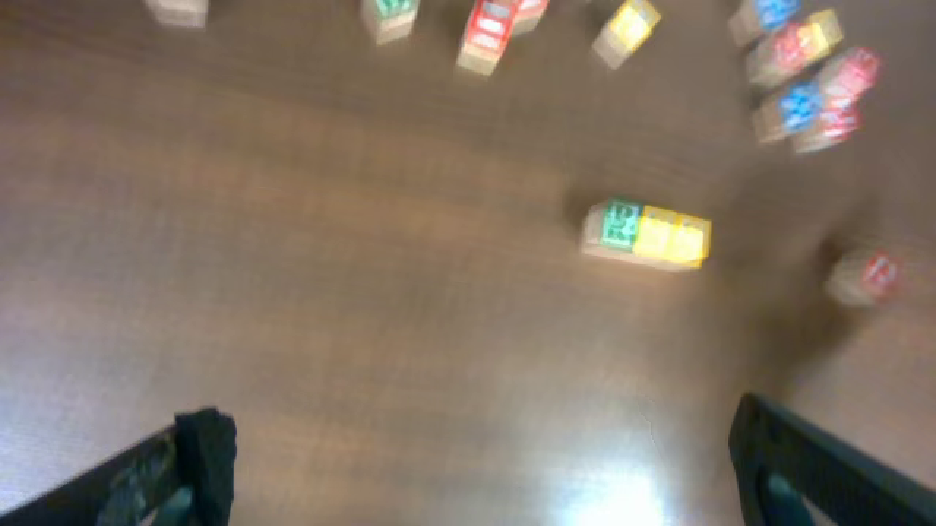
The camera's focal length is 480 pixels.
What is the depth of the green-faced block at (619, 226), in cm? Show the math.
True span: about 3.7 cm
Endpoints: (616, 247), (625, 201)
Apparent span = sqrt((625 - 616)^2 + (247 - 201)^2) = 47 px
Depth = focal length * true span / apparent span = 480 * 3.7 / 47 = 37.8 cm
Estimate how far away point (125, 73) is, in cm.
32.2
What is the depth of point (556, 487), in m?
0.357
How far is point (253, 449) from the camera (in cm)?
31.2
